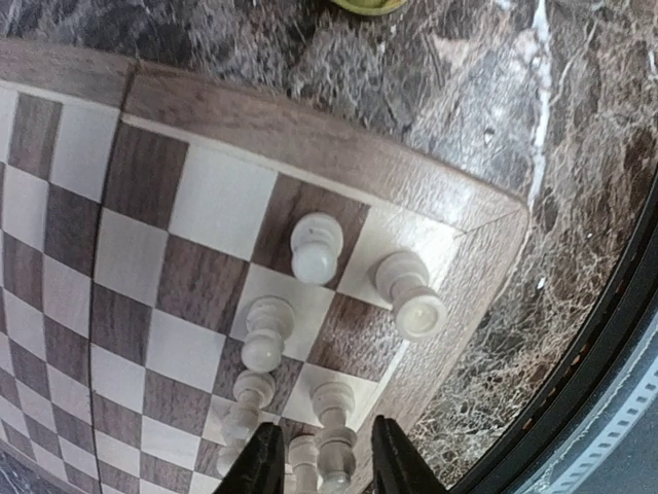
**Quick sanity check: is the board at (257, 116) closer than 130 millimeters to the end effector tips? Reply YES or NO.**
YES

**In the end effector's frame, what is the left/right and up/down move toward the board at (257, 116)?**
21 millimeters left / 82 millimeters up

